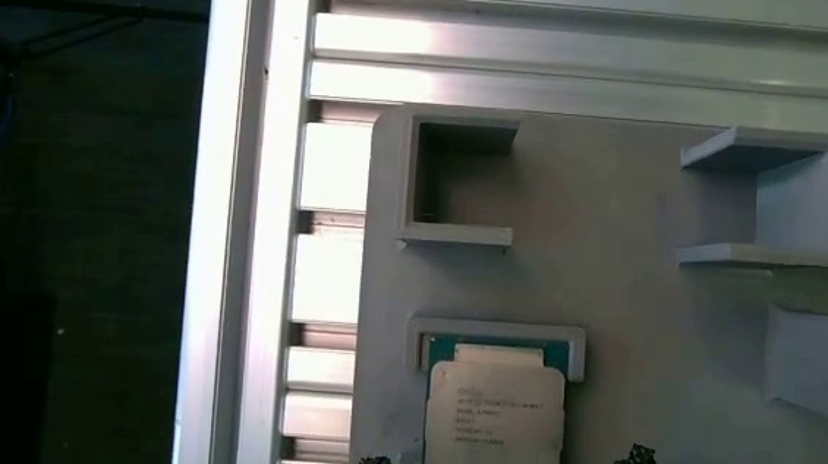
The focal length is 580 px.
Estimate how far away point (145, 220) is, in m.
1.037
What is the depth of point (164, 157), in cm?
104.1
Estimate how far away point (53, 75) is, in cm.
104.7
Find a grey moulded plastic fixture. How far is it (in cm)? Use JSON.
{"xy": [770, 188], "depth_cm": 19.2}
